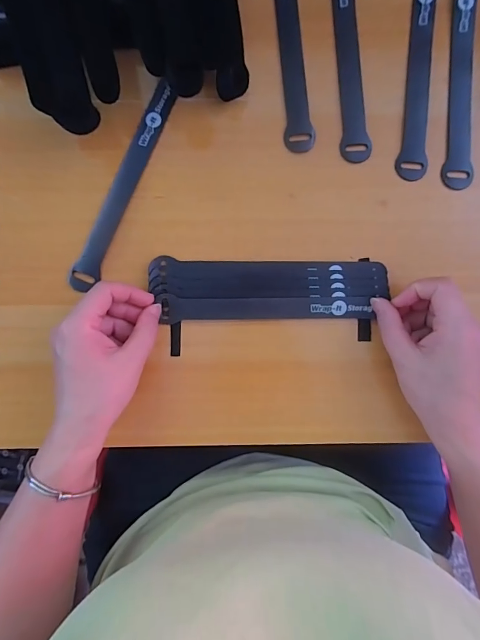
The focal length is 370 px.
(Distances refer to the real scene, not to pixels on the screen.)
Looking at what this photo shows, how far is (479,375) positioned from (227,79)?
0.30 meters

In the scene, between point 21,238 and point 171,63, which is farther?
point 21,238

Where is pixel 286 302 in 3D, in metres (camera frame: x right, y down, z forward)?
(0.040, -0.016, 0.321)

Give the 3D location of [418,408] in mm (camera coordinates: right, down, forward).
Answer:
(138, 68, 292)

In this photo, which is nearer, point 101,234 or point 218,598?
point 218,598

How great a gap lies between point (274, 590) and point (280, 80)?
370 millimetres

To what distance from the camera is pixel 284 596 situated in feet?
0.60

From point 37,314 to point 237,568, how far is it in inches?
10.82

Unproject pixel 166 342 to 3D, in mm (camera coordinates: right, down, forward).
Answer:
(-63, 18, 325)

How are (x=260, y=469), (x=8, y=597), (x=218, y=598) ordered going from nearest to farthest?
1. (x=218, y=598)
2. (x=8, y=597)
3. (x=260, y=469)

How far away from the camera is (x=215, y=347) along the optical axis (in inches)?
12.98

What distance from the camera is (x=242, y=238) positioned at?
0.32 meters

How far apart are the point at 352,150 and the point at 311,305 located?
142 mm

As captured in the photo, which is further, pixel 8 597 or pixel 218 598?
pixel 8 597

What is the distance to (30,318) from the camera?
346mm

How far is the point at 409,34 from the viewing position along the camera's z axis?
32.6 cm

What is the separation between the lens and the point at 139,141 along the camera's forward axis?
1.050 ft

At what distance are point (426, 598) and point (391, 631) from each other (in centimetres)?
2.7

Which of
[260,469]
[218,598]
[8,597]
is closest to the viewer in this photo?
[218,598]

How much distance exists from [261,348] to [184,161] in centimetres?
17.9

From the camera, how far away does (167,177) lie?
12.77 inches

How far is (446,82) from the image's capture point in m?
0.32

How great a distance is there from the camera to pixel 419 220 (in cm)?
32.6
